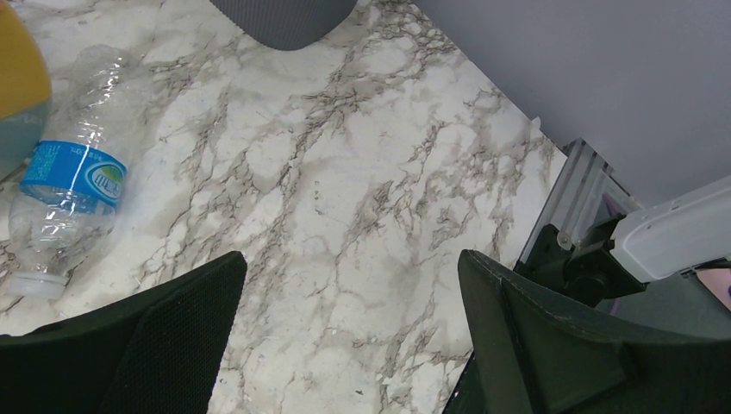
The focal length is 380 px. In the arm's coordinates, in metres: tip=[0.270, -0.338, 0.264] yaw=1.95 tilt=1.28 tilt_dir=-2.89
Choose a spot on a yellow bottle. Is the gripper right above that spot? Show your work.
Yellow bottle: at (23, 73)
Where the gripper would land: (259, 319)
Gap right in the picture ≈ -0.180 m
Gap up in the picture ≈ 0.135 m
Picture right, in the arm's axes = (cos(yaw), sin(yaw)) = (cos(1.95), sin(1.95)) = (-0.370, 0.929)
Picture up, in the arm's axes = (-sin(yaw), cos(yaw)) = (-0.929, -0.370)
Move = gap right * picture right + gap up * picture up = -0.180 * (-0.370, 0.929) + 0.135 * (-0.929, -0.370) = (-0.059, -0.217) m
New position = tip + move = (0.270, -0.338) + (-0.059, -0.217) = (0.211, -0.555) m
Length of the move = sqrt((-0.059)^2 + (-0.217)^2) = 0.225 m
Lined up (within 0.02 m)? 0.225 >= 0.02, so no
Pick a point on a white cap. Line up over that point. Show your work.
White cap: at (28, 284)
Where the gripper would land: (259, 319)
Gap right in the picture ≈ -0.187 m
Gap up in the picture ≈ 0.022 m
Picture right, in the arm's axes = (cos(yaw), sin(yaw)) = (cos(1.95), sin(1.95)) = (-0.370, 0.929)
Picture up, in the arm's axes = (-sin(yaw), cos(yaw)) = (-0.929, -0.370)
Move = gap right * picture right + gap up * picture up = -0.187 * (-0.370, 0.929) + 0.022 * (-0.929, -0.370) = (0.049, -0.182) m
New position = tip + move = (0.270, -0.338) + (0.049, -0.182) = (0.319, -0.520) m
Length of the move = sqrt(0.049^2 + (-0.182)^2) = 0.188 m
Lined up already (within 0.02 m)? 0.188 >= 0.02, so no
